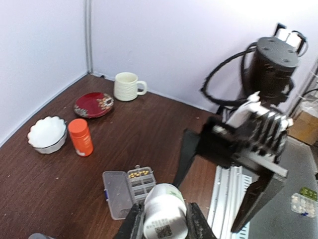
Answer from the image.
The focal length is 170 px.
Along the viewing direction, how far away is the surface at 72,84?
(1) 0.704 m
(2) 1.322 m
1
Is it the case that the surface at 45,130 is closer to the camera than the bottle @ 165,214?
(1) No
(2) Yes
1
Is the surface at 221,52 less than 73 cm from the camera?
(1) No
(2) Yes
2
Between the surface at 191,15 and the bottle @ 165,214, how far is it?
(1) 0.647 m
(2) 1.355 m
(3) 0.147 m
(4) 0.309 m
1
